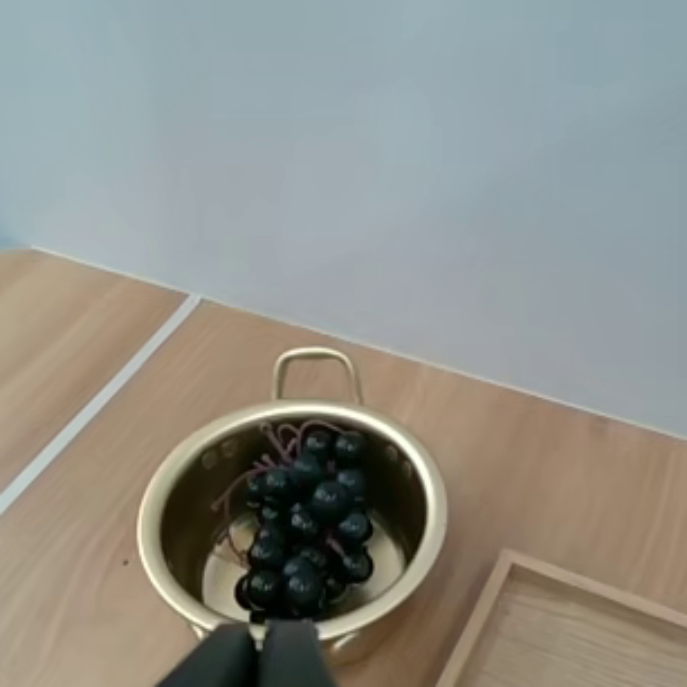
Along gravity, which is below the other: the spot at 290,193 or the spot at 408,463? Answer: The spot at 408,463
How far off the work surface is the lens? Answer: Approx. 43.6 centimeters
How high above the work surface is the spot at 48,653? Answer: Approx. 0.0 centimeters
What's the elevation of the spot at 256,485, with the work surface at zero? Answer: Approx. 3.8 centimeters
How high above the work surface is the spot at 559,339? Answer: Approx. 5.8 centimeters
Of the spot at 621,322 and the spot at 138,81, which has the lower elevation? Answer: The spot at 621,322
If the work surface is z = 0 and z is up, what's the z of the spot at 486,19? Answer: Approx. 25.9 centimeters
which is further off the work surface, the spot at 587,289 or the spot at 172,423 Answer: The spot at 587,289
